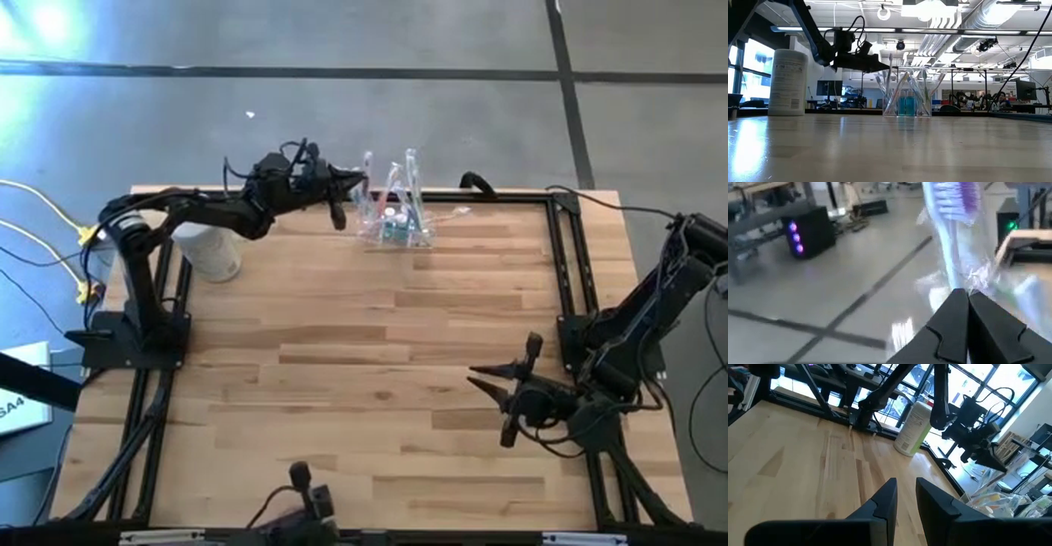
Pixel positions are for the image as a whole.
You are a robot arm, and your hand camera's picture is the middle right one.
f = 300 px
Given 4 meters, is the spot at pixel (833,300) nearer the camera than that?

Yes

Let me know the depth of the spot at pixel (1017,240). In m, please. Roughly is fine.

About 0.6 meters

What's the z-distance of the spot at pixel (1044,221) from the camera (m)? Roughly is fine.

About 2.3 meters

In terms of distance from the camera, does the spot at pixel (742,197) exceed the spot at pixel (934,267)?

Yes

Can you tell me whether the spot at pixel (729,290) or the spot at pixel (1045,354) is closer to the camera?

The spot at pixel (1045,354)

